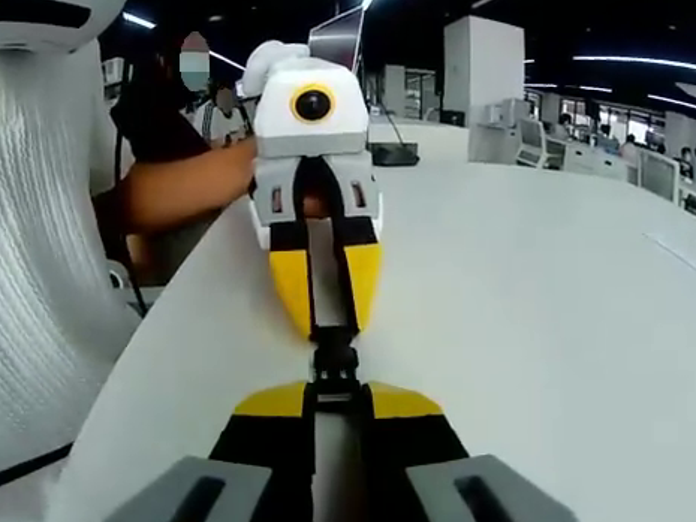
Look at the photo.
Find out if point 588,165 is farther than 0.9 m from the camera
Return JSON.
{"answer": true}

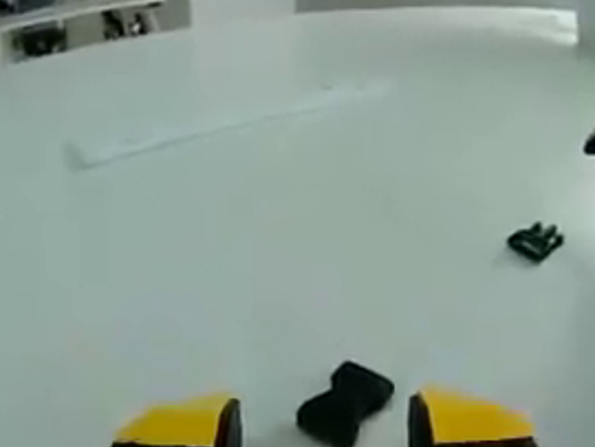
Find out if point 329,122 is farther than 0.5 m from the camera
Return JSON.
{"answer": false}

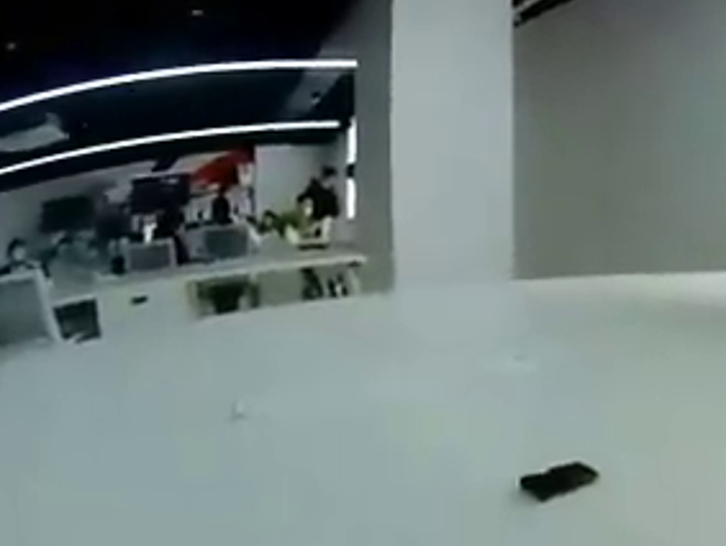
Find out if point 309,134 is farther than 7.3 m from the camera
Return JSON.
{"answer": false}

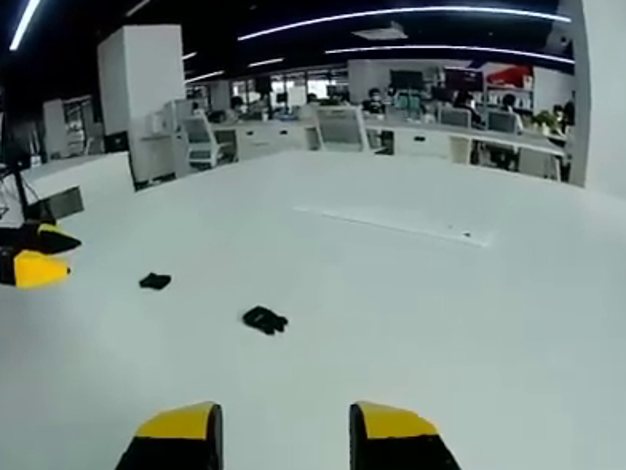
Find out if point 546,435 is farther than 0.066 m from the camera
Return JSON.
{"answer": true}

